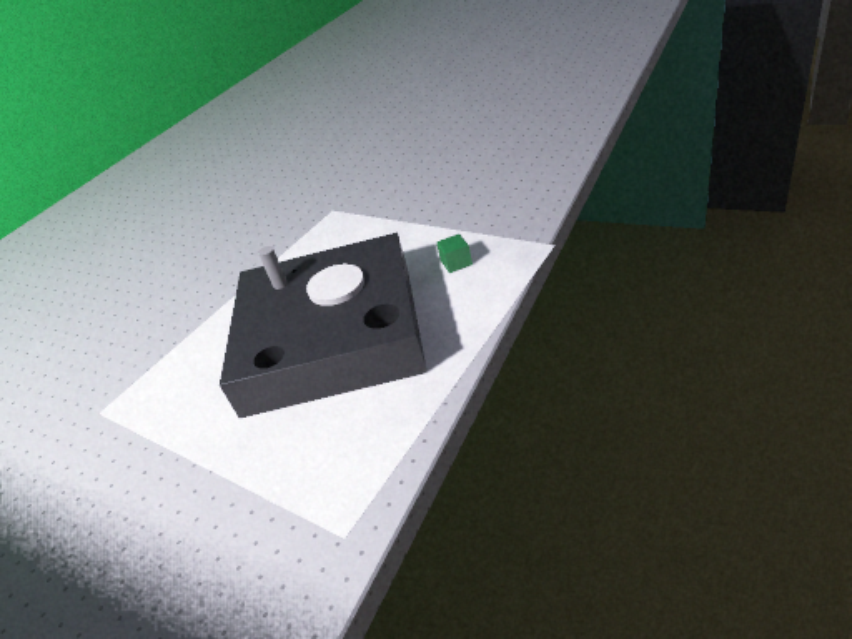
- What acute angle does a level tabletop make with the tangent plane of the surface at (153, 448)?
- About 1 deg
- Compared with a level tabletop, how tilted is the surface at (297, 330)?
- About 0 deg
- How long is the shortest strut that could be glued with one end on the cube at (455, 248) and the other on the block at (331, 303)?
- About 3.6 cm
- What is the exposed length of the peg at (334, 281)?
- About 0.7 cm
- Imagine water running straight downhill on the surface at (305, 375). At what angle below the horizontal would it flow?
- About 90 deg
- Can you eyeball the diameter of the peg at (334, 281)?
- About 5.4 cm
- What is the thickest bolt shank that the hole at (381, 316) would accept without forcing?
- About 3.2 cm
